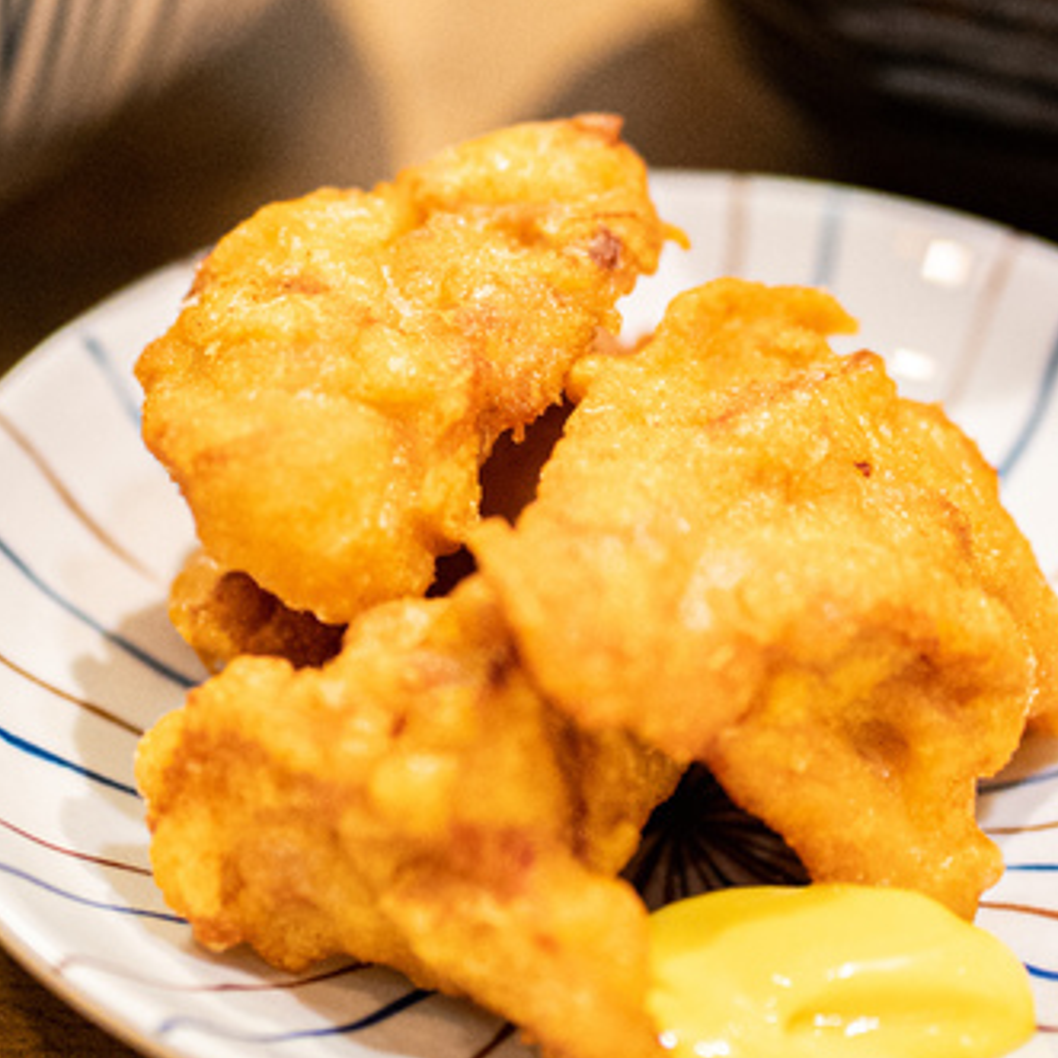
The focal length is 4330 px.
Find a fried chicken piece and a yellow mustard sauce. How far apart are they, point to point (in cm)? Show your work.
Fried chicken piece: at (794, 586), depth: about 38.7 cm
Yellow mustard sauce: at (826, 998), depth: about 38.1 cm
Difference across the image: about 3.6 cm
Depth difference = 38.7 - 38.1 = 0.6 cm
Straight-line distance = sqrt(difference across the image^2 + depth difference^2) = sqrt(3.6^2 + 0.6^2) = 3.6 cm
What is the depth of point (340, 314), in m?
0.410
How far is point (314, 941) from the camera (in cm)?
38.6
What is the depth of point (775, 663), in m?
0.386
